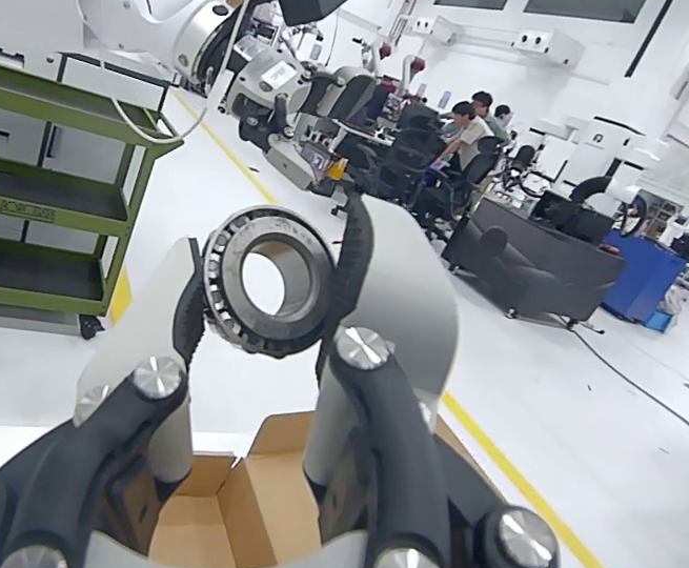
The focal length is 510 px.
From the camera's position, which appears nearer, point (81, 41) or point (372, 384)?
point (372, 384)

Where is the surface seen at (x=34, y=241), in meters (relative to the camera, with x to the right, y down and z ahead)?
(-1.113, -0.143, 1.622)

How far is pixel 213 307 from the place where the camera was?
111 millimetres

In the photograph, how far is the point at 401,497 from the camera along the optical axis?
7.1 centimetres

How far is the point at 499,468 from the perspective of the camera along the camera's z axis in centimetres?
198.4

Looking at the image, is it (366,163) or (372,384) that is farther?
(366,163)

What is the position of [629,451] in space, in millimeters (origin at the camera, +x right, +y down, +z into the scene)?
(1269, 755, 2539)

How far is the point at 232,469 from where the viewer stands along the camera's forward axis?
588 mm

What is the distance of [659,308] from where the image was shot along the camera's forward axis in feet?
14.157

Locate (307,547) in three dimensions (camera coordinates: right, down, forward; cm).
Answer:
(-3.9, 26.2, 51.5)

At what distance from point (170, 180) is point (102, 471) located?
10.455 feet

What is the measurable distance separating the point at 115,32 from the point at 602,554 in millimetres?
2086

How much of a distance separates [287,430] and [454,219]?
349.6cm

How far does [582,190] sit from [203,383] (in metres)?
2.522

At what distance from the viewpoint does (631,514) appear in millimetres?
2100

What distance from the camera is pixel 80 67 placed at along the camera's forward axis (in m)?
1.435

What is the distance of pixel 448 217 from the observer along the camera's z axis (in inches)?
155.62

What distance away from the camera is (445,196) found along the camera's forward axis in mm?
3891

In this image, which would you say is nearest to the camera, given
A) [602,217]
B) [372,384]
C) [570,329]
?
[372,384]

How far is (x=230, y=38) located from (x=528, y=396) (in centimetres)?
249.0

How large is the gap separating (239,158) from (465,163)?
5.877ft

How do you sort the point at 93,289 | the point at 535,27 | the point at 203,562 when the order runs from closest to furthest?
the point at 203,562, the point at 93,289, the point at 535,27

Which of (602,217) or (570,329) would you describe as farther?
(570,329)
